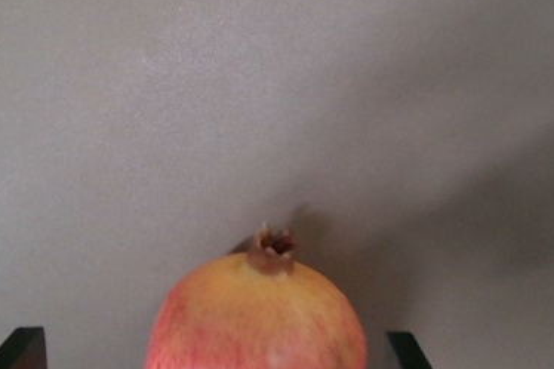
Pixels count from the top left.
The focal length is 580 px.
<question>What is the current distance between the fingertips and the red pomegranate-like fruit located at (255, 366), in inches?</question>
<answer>0.5 in</answer>
